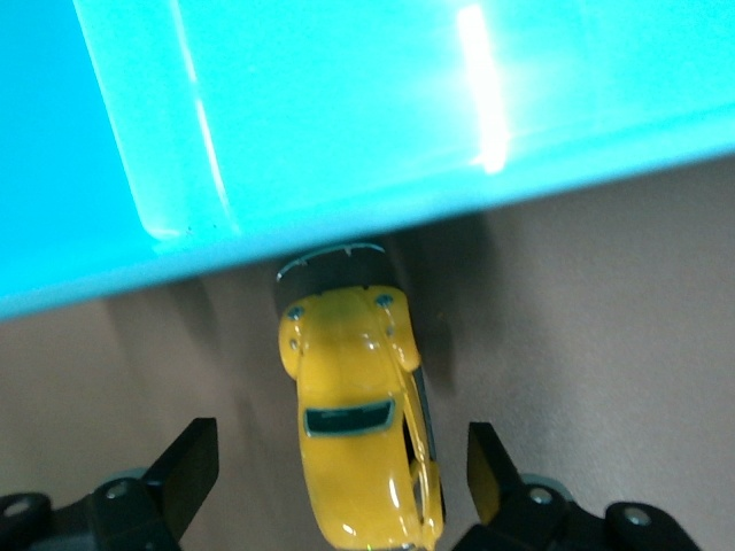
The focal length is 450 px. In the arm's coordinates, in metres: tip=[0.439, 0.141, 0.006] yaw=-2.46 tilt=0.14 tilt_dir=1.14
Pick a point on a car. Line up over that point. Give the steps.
Car: pixel (357, 435)
Spot straight below the gripper: (343, 448)
Gap right in the picture ≈ 0.008 m
Gap up in the picture ≈ 0.015 m
Picture right, in the arm's axes = (cos(yaw), sin(yaw)) = (cos(-2.46), sin(-2.46)) = (-0.777, -0.630)
Picture up, in the arm's axes = (-sin(yaw), cos(yaw)) = (0.630, -0.777)
Move = gap right × picture right + gap up × picture up = 0.008 × (-0.777, -0.630) + 0.015 × (0.630, -0.777) = (0.003, -0.017) m
New position = tip + move = (0.439, 0.141) + (0.003, -0.017) = (0.442, 0.124) m
Length of the move = √(0.003² + (-0.017)²) = 0.017 m
Lined up to begin with (within 0.02 m)? 0.017 < 0.02, so yes
